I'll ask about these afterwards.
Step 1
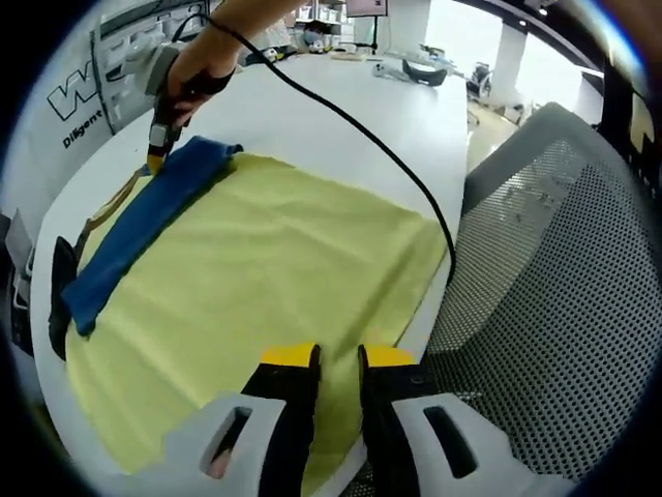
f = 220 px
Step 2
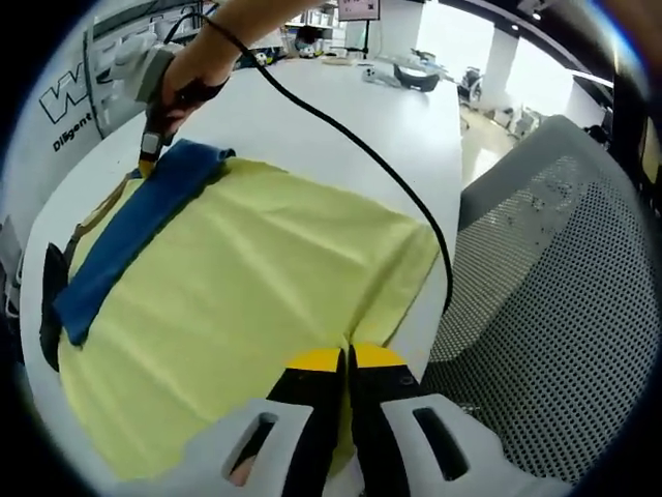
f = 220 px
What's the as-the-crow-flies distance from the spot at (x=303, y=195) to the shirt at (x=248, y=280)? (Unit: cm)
9.0 centimeters.
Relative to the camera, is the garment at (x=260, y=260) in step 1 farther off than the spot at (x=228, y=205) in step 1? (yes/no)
No.
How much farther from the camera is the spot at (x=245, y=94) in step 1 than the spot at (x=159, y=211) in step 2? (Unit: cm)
25.4 centimeters.
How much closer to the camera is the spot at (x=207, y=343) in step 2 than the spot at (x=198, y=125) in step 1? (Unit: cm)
20.6 centimeters.
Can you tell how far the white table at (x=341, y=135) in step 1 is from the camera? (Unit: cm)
26.9 centimeters.
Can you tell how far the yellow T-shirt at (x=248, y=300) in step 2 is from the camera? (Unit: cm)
13.2 centimeters.
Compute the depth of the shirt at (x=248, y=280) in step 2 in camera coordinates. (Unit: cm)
14.1 centimeters.
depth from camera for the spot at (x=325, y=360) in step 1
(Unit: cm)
11.4 centimeters.
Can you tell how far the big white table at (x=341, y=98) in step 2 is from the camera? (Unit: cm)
40.3 centimeters.
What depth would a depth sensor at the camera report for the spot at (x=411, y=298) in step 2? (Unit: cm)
14.0 centimeters.
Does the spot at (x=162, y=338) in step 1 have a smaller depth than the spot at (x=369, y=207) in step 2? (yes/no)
Yes.
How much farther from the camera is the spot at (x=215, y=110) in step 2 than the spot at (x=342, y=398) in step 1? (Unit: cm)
26.6 centimeters.
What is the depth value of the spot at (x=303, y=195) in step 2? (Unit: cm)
19.0 centimeters.
